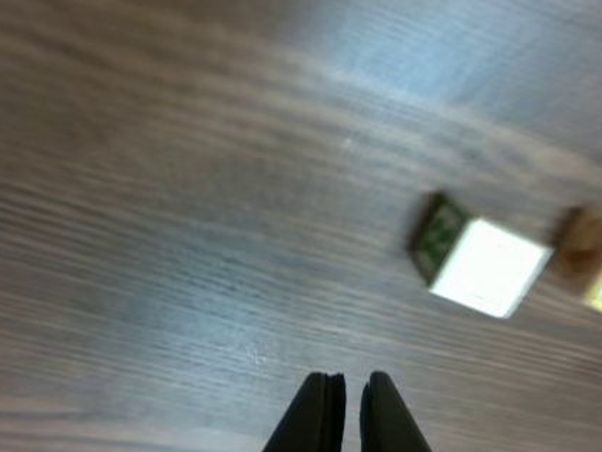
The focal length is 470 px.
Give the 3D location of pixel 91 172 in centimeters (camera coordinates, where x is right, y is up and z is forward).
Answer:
(-7.2, 1.8, 16.8)

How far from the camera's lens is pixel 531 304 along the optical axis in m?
0.193

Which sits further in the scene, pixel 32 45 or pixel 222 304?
pixel 222 304

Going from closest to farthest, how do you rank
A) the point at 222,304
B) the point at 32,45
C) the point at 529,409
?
the point at 32,45 → the point at 222,304 → the point at 529,409

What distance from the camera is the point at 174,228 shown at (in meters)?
0.176

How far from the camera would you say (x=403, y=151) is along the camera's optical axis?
167 millimetres

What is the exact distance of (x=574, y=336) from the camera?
0.200 meters

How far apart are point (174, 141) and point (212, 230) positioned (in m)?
0.035

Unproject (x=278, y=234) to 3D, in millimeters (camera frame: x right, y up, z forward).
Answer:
(-8, -3, 178)

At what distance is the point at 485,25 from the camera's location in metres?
0.153

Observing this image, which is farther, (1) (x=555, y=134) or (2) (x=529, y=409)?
(2) (x=529, y=409)

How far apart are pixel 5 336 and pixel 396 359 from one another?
158mm

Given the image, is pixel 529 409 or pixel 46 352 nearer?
pixel 46 352

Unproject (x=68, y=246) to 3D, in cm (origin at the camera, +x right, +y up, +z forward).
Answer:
(-8.5, -0.7, 17.7)

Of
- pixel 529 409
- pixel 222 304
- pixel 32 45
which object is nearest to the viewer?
pixel 32 45

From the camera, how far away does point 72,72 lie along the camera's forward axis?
0.511 ft

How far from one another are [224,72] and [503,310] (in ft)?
0.412

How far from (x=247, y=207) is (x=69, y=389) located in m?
0.111

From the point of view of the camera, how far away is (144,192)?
0.171 meters

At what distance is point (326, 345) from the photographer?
197 mm

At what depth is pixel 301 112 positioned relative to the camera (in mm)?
162

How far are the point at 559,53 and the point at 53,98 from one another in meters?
0.172

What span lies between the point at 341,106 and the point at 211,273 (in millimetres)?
80
